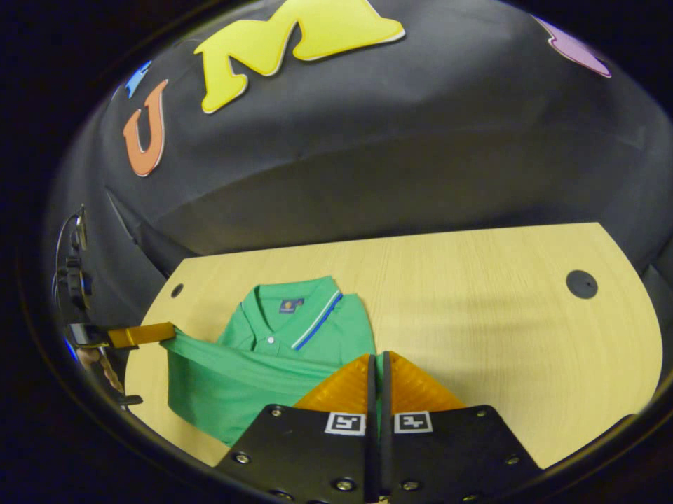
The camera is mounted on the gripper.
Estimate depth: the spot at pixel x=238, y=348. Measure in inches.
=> The depth is 11.1 in.
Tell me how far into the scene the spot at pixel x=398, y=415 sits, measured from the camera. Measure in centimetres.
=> Maybe 6.0 cm.
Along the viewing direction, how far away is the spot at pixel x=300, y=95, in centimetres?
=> It's about 24.0 cm away.
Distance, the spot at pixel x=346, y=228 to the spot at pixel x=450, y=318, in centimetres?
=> Around 24.7 cm, point to point.
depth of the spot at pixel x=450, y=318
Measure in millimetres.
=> 224 mm, roughly.
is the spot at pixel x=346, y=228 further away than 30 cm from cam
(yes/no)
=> Yes
